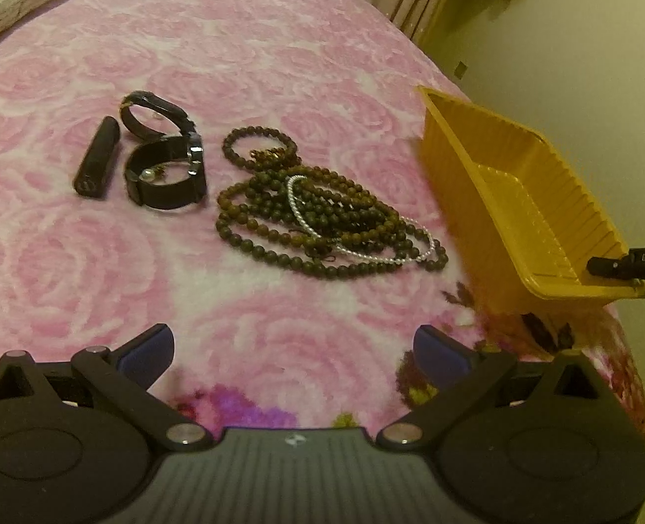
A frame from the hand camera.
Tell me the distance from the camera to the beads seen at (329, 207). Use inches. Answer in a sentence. It's about 10.8 in away.
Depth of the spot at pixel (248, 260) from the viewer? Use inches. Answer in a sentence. I'd estimate 8.9 in.
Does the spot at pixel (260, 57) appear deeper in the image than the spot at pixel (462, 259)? Yes.
